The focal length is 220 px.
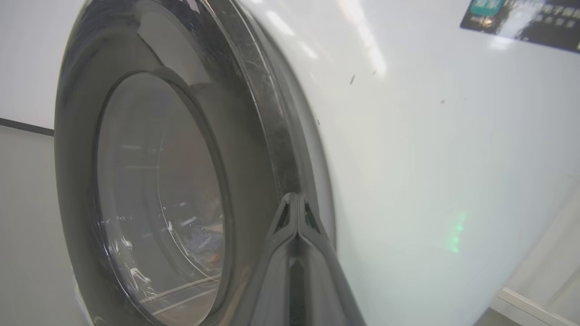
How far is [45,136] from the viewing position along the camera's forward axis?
1.106 m

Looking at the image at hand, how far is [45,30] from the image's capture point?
0.968 metres

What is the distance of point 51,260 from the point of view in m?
0.571

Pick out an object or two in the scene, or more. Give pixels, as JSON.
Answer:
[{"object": "glossy black washing machine door", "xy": [82, 181]}]
